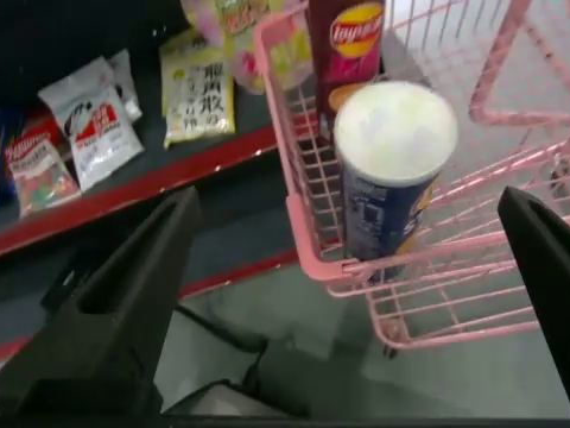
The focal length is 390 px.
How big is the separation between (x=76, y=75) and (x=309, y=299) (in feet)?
2.360

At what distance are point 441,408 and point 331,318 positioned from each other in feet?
1.058

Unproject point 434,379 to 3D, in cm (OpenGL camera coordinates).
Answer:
(34.5, -38.5, -87.5)

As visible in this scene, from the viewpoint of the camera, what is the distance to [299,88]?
650mm

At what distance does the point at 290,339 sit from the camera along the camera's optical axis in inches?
40.23

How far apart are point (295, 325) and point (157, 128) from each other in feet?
1.962

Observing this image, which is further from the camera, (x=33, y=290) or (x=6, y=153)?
(x=33, y=290)

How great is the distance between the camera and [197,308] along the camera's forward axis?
1.133 metres

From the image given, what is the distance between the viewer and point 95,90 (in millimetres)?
753

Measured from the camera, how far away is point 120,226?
3.794ft

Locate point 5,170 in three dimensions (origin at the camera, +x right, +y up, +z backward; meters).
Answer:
(-0.541, 0.084, -0.799)

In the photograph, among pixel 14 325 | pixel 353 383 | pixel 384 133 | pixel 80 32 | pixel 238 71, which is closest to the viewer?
pixel 384 133

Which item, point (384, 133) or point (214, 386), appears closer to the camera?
point (384, 133)

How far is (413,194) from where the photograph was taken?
205mm

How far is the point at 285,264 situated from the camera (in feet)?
3.399

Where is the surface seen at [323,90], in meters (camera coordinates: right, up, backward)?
(0.038, 0.121, -0.384)

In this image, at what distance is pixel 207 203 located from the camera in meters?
1.102

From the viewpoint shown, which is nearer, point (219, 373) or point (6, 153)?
point (6, 153)

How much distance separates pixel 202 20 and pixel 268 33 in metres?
0.210

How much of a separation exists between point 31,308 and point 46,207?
1.961 ft

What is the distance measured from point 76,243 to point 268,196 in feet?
1.977

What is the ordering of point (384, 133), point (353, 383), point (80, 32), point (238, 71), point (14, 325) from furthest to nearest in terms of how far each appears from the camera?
point (14, 325)
point (353, 383)
point (80, 32)
point (238, 71)
point (384, 133)

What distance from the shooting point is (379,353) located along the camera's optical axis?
36.79 inches
